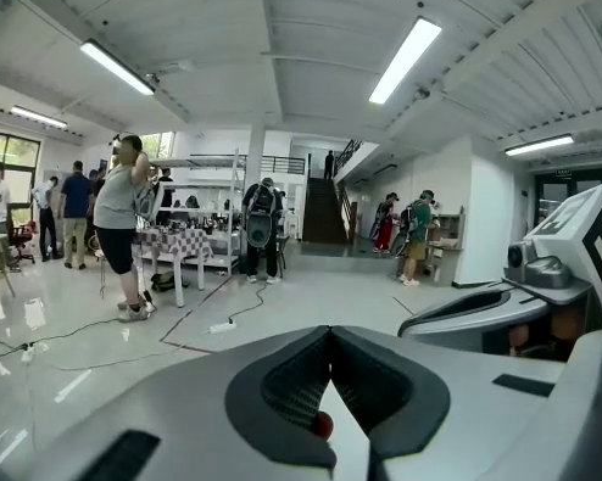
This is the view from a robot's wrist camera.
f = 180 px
Input: is the spot at 252,241 closer than 4.9 m to the camera
Output: Yes.
Input: Say the depth of the checked table. [meters]
Output: Its depth is about 1.73 m.
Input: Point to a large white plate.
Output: There isn't a large white plate in this view.
